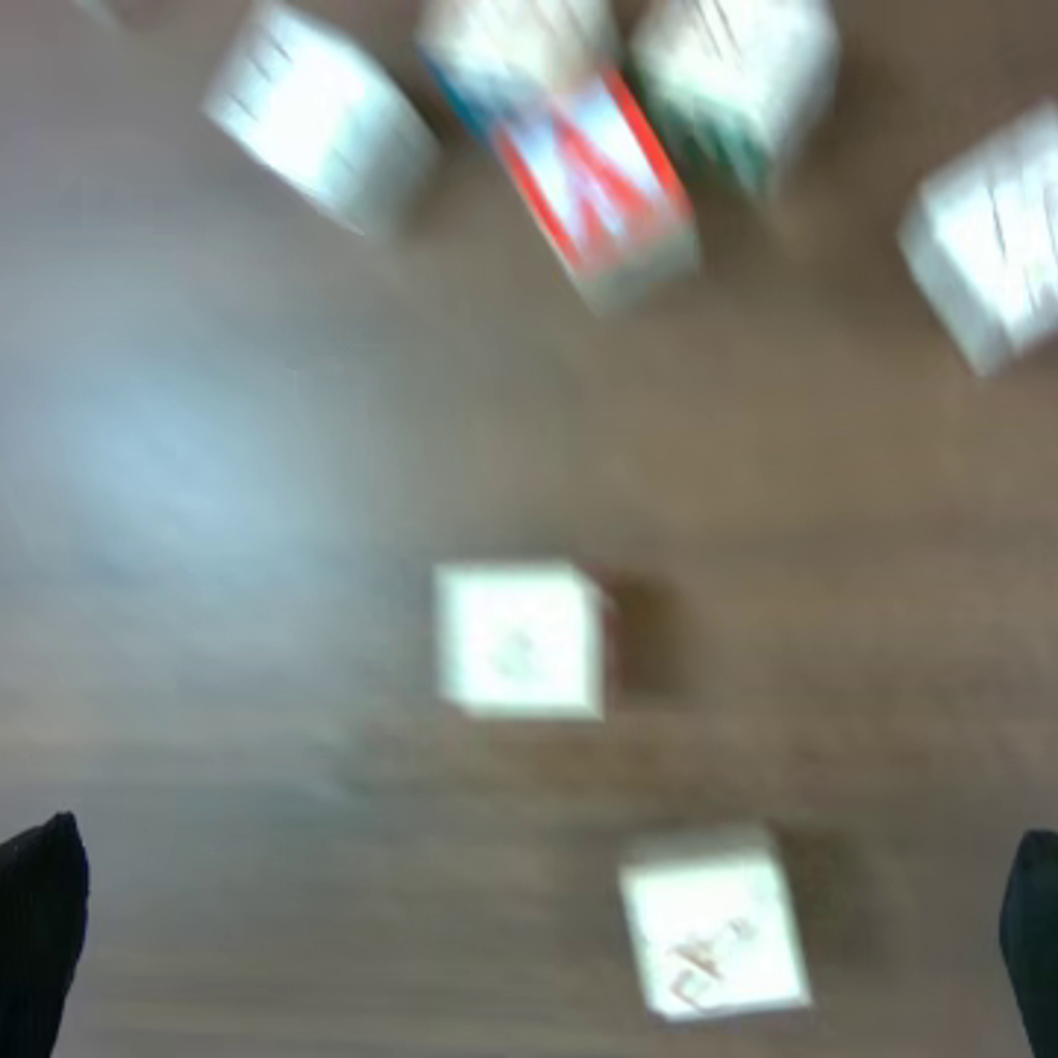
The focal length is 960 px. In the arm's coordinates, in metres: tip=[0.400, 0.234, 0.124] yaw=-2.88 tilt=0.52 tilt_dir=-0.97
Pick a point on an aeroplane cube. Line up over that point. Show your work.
Aeroplane cube: at (583, 151)
Where the gripper would land: (650, 713)
Offset right in the image ≈ -0.013 m
Offset up in the image ≈ 0.119 m
Image right, in the arm's axes = (cos(yaw), sin(yaw)) = (cos(-2.88), sin(-2.88)) = (-0.966, -0.259)
Image up, in the arm's axes = (-sin(yaw), cos(yaw)) = (0.259, -0.966)
Move = offset right * image right + offset up * image up = -0.013 * (-0.966, -0.259) + 0.119 * (0.259, -0.966) = (0.043, -0.112) m
Target = tip + move = (0.400, 0.234) + (0.043, -0.112) = (0.443, 0.122) m
Length of the move = sqrt(0.043^2 + (-0.112)^2) = 0.120 m
Lined up already (within 0.02 m)? 0.120 >= 0.02, so no
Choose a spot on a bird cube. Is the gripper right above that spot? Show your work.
Bird cube: at (307, 101)
Where the gripper would land: (650, 713)
Offset right in the image ≈ -0.074 m
Offset up in the image ≈ 0.136 m
Image right, in the arm's axes = (cos(yaw), sin(yaw)) = (cos(-2.88), sin(-2.88)) = (-0.966, -0.259)
Image up, in the arm's axes = (-sin(yaw), cos(yaw)) = (0.259, -0.966)
Move = offset right * image right + offset up * image up = -0.074 * (-0.966, -0.259) + 0.136 * (0.259, -0.966) = (0.107, -0.112) m
Target = tip + move = (0.400, 0.234) + (0.107, -0.112) = (0.507, 0.122) m
Length of the move = sqrt(0.107^2 + (-0.112)^2) = 0.155 m
Lined up (within 0.02 m)? 0.155 >= 0.02, so no
